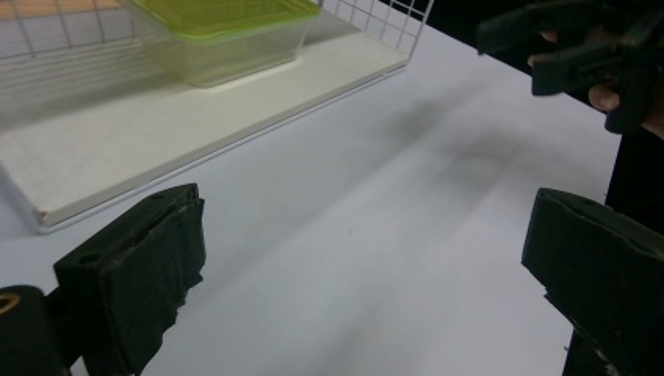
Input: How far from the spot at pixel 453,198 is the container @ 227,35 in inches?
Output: 8.4 inches
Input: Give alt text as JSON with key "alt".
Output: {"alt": "Dark gripper jaws over a white table, with a green-lidded clear container in a white wire rack behind"}
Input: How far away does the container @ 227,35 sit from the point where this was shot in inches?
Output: 9.8 inches
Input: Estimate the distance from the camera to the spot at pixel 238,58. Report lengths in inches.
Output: 11.3 inches
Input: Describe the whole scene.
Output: Two dark, rough-edged gripper jaws frame a mostly empty white surface with soft shadows across it. At the upper left, a clear container with a yellow-green lid sits on a pale board in a white wire rack. At the upper right, fingers are partly visible behind a dark device against a black background.
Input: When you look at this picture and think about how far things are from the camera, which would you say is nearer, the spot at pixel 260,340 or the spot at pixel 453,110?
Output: The spot at pixel 260,340
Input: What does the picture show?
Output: A gripper's two dark jaws are open over a white tabletop, near a white wire rack holding a clear plastic container with a green lid.
